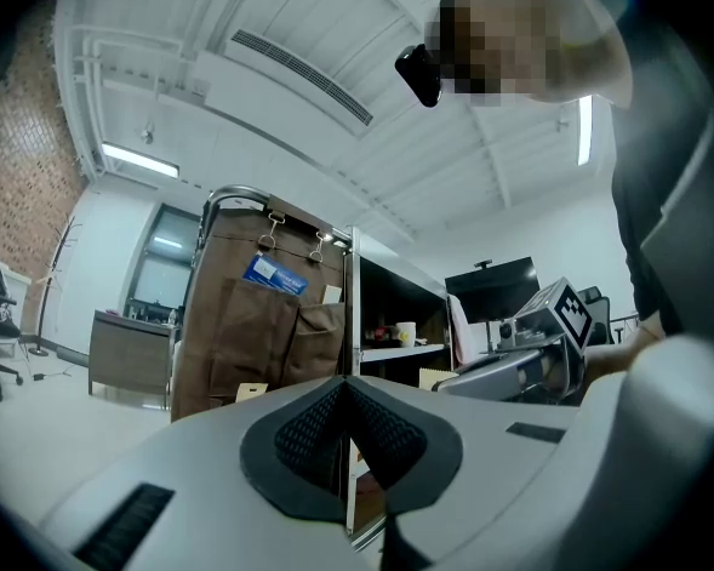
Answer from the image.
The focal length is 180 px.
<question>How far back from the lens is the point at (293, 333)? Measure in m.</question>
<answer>0.276 metres</answer>
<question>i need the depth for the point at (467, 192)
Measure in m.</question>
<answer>2.611 metres</answer>
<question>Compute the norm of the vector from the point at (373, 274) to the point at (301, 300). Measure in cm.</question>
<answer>27.9 centimetres</answer>
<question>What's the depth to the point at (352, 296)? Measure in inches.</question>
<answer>16.0 inches</answer>
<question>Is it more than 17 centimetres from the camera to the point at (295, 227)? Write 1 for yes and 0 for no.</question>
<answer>1</answer>
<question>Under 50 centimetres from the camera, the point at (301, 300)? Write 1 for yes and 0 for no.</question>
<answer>1</answer>
